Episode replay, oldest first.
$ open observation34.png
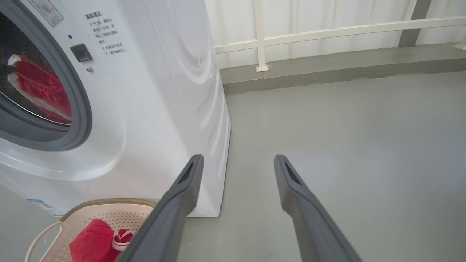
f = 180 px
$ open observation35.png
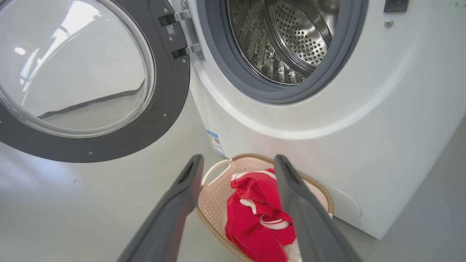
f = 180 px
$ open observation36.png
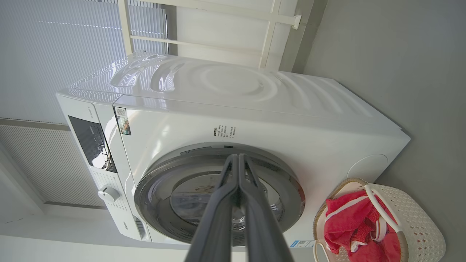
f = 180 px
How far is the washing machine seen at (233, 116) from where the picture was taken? Approx. 389 mm.
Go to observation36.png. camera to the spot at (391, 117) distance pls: Approx. 509 mm.
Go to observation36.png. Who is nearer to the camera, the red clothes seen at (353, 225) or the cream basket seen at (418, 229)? The cream basket.
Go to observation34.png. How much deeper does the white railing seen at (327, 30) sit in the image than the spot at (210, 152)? Approx. 529 mm.
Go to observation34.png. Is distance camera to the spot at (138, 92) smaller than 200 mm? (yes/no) No.
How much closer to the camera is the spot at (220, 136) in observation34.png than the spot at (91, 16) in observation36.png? 491 mm.
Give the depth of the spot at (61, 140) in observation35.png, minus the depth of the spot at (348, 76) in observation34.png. -586 mm.
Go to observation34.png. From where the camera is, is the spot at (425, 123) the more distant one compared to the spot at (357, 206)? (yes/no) Yes.
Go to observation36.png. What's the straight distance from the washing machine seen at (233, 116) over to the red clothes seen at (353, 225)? Approx. 399 mm.
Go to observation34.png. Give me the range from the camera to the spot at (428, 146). Approx. 591 mm.
